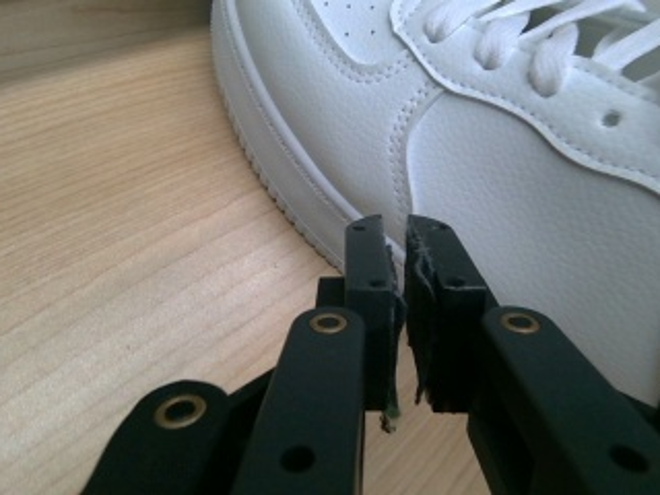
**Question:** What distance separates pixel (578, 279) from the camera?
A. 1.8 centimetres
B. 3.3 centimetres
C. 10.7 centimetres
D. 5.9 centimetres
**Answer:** C. 10.7 centimetres

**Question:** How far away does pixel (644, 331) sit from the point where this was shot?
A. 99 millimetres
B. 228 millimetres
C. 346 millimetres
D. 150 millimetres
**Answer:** A. 99 millimetres

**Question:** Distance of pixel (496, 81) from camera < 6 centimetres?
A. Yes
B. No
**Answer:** B. No

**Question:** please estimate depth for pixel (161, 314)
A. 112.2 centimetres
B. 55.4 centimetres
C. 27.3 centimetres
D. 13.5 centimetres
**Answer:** D. 13.5 centimetres

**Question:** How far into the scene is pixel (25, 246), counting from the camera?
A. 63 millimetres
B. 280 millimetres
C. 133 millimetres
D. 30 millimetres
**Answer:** C. 133 millimetres

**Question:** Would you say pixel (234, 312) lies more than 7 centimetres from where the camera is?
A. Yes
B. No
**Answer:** A. Yes

